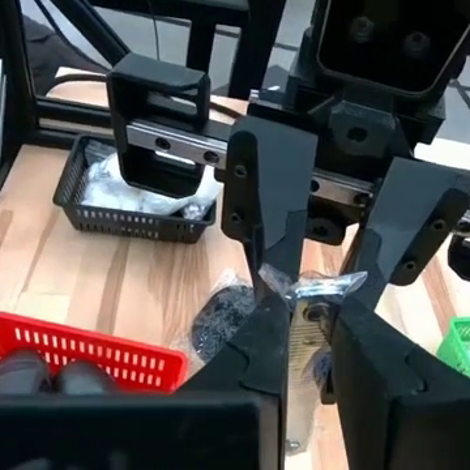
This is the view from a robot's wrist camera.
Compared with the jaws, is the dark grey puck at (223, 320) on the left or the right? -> left
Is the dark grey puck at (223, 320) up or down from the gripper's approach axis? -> down
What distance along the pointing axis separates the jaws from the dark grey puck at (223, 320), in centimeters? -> around 26.3 cm
